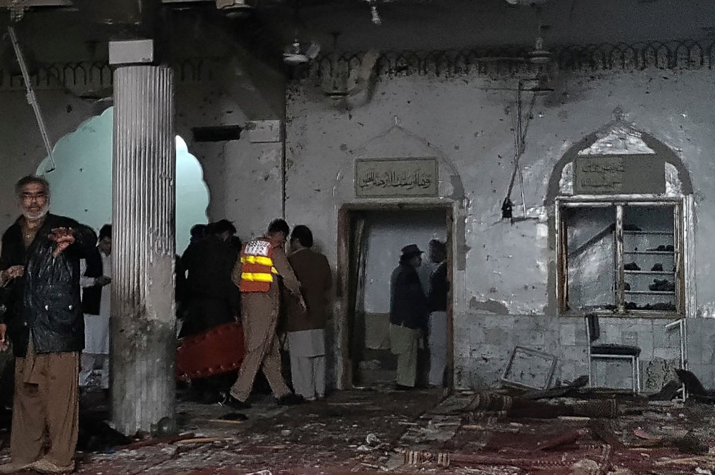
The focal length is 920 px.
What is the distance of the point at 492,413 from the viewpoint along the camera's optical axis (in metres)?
7.05

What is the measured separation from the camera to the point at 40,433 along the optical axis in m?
4.97

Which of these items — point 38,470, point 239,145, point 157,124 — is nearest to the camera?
point 38,470

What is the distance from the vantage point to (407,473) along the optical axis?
486cm

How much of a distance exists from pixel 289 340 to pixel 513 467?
10.7 ft

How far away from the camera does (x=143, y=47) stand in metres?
6.10

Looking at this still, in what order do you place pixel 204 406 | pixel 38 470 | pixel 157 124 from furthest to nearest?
pixel 204 406
pixel 157 124
pixel 38 470

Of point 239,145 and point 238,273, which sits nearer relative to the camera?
point 238,273

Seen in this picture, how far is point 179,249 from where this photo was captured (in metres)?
11.7

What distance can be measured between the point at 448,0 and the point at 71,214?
6.27 meters

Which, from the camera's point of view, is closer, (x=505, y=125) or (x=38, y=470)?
(x=38, y=470)

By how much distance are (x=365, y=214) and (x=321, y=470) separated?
582 centimetres

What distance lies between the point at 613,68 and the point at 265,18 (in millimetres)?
3280

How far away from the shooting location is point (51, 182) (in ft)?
36.2

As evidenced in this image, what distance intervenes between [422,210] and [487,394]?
2.44 m

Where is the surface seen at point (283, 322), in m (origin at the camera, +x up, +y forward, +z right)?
(-0.73, 7.92, -0.63)

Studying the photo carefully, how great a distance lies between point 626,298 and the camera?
941 centimetres

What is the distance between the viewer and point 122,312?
603cm

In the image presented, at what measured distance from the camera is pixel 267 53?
8479mm

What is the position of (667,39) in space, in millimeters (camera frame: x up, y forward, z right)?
(1798, 8416, 2823)

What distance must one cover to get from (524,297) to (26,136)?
212 inches

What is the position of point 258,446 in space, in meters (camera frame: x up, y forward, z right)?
(-1.28, 5.67, -0.61)
